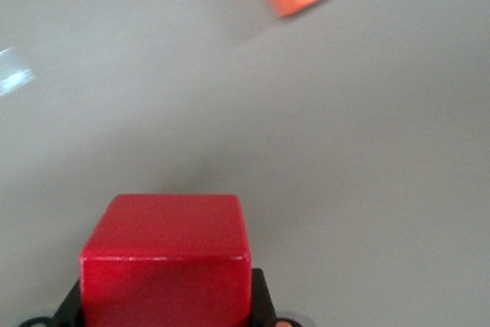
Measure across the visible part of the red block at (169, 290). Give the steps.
Physical span ≈ 4.9 cm
Opposite edges: (81, 290), (249, 290)
Span in the image = 249 − 81 = 168 px
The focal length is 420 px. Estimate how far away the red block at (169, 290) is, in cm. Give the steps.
Distance = focal length × physical span ÷ span in the image = 420 × 4.9 ÷ 168 = 12.2 cm
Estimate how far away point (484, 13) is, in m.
0.38
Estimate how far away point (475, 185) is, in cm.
38.9
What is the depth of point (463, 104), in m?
0.38
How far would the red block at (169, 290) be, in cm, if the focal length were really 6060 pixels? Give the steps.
Distance = focal length × physical span ÷ span in the image = 6060 × 4.9 ÷ 168 = 176.8 cm
